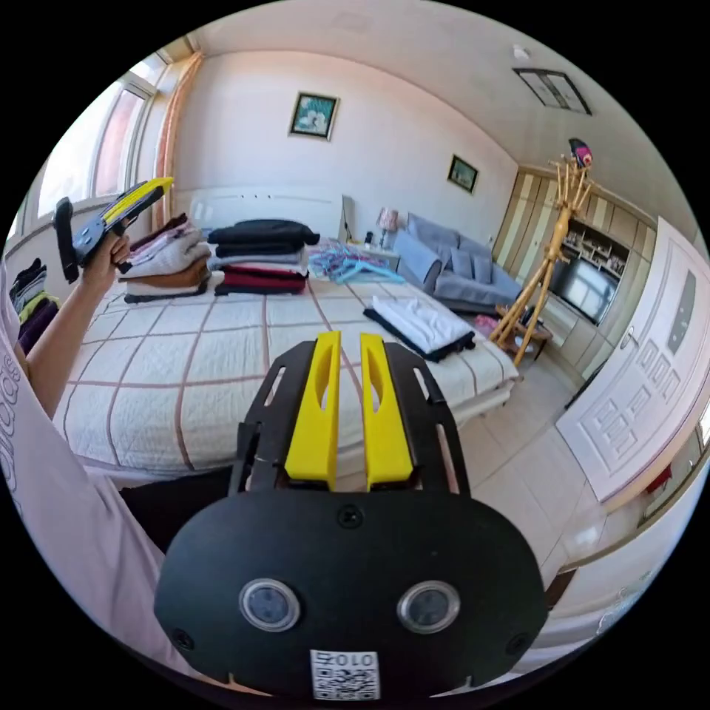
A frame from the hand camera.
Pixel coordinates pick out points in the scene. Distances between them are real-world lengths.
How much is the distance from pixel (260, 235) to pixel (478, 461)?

around 164.4 centimetres

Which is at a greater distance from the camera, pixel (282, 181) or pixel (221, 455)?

pixel (282, 181)

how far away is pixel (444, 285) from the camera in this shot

around 224.3 centimetres

